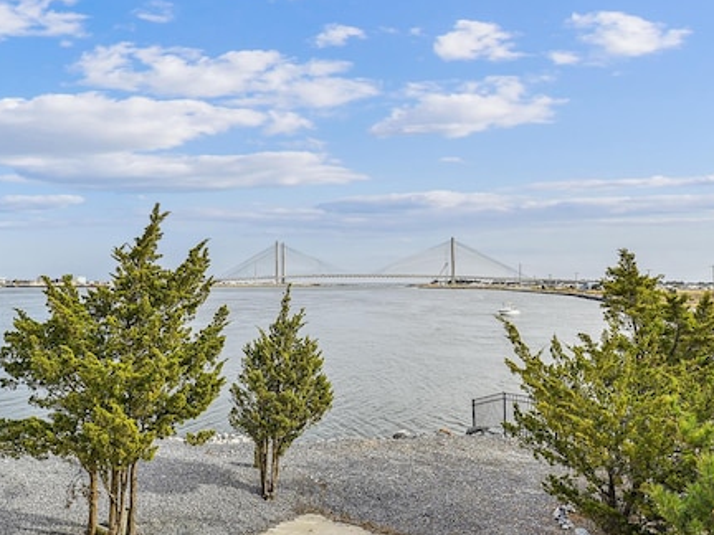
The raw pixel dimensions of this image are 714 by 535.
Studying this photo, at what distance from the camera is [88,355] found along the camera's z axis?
26.8 feet

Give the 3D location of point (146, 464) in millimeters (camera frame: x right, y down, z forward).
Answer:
(-5537, 5192, 15689)

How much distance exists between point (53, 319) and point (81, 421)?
170 centimetres

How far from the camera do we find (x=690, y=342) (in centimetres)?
1596

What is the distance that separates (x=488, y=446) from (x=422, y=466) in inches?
144

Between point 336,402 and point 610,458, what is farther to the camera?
point 336,402

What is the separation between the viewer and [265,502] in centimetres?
1299

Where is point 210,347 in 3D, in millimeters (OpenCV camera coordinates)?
(-2534, 1392, 10385)

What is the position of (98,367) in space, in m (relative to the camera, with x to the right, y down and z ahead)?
(-3.56, 1.38, 8.14)

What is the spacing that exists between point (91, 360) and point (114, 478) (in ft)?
7.04

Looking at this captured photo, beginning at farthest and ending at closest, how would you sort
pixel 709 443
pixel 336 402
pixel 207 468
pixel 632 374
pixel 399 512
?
pixel 336 402 > pixel 207 468 > pixel 399 512 > pixel 632 374 > pixel 709 443

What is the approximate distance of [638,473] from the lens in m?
9.54

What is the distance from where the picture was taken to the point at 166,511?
12134 mm

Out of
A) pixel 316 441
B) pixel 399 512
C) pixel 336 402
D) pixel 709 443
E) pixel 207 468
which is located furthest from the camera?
pixel 336 402

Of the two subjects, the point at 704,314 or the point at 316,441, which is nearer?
the point at 704,314

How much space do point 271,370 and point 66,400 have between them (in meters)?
5.30

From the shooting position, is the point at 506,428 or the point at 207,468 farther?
the point at 207,468

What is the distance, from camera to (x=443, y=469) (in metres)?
15.9

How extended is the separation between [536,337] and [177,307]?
50.9 meters

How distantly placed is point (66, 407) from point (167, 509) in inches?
190

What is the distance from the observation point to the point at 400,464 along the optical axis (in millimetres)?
16370

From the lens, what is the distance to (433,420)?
25067 millimetres

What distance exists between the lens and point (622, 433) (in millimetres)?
9620
